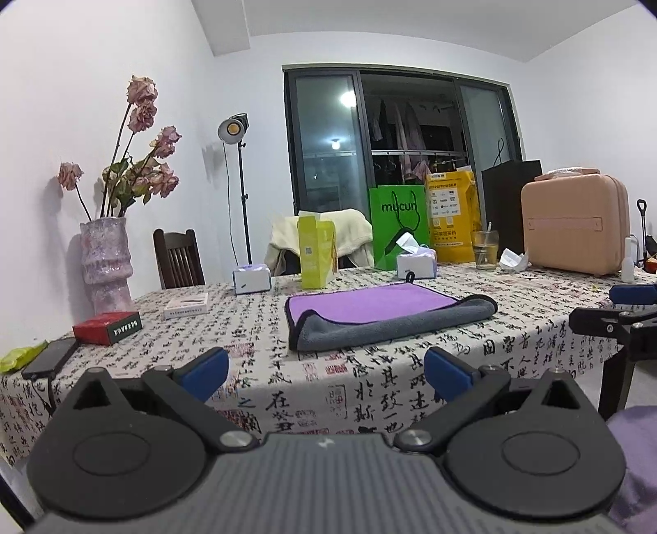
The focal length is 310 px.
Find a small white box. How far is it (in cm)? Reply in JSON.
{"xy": [249, 279], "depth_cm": 80.3}
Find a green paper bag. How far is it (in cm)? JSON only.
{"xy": [398, 208], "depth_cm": 96.3}
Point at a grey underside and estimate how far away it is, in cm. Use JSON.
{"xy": [320, 334], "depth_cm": 37.0}
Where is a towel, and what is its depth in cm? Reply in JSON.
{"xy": [352, 226], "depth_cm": 181.8}
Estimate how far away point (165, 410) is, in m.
0.07
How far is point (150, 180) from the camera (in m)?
0.62
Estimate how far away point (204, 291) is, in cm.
91.5
